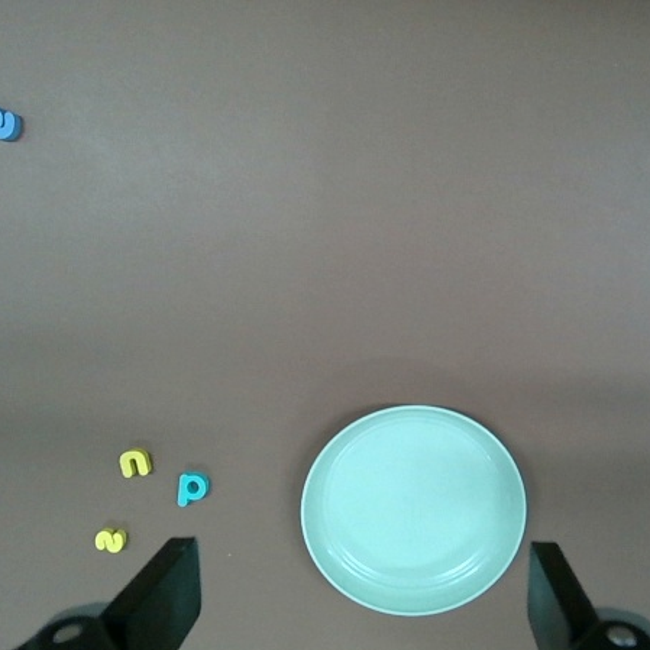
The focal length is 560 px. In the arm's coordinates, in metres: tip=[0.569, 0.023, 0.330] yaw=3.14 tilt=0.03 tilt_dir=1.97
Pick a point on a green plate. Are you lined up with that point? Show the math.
Green plate: at (413, 510)
Where the gripper would land: (385, 364)
Offset right in the picture: about 0.022 m
Offset up in the picture: about -0.136 m
Picture right, in the arm's axes = (cos(yaw), sin(yaw)) = (cos(3.14), sin(3.14)) = (-1.000, 0.002)
Picture up, in the arm's axes = (-sin(yaw), cos(yaw)) = (-0.002, -1.000)
Move = offset right * picture right + offset up * picture up = 0.022 * (-1.000, 0.002) + (-0.136) * (-0.002, -1.000) = (-0.022, 0.136) m
New position = tip + move = (0.569, 0.023) + (-0.022, 0.136) = (0.547, 0.159) m
Length of the move = sqrt((-0.022)^2 + 0.136^2) = 0.138 m
Lined up (within 0.02 m)? 0.138 >= 0.02, so no
